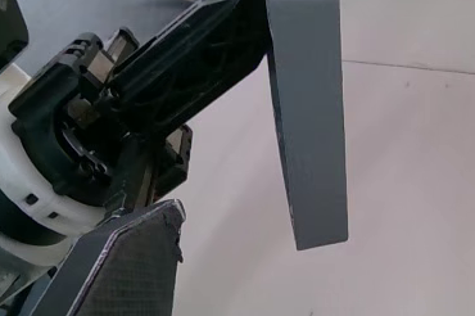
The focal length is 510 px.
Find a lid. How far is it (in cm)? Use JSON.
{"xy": [308, 96], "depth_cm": 11.9}
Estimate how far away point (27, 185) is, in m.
0.160
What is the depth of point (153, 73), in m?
0.164
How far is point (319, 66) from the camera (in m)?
0.115
